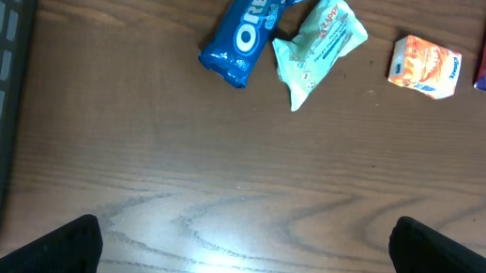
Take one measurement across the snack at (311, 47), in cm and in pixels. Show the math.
Physical size ~ 10.4 cm
Endpoints: (280, 80), (350, 9)
Size in the image = sqrt((350 - 280)**2 + (80 - 9)**2) = 100 px
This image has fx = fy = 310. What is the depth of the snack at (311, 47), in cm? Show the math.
Distance = focal length * physical size / size in the image = 310 * 10.4 / 100 = 32.2 cm
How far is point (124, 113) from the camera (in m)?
0.330
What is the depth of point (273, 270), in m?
0.352
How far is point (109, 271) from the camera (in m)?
0.328
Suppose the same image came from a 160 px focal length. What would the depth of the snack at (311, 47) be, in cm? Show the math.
Distance = focal length * physical size / size in the image = 160 * 10.4 / 100 = 16.6 cm
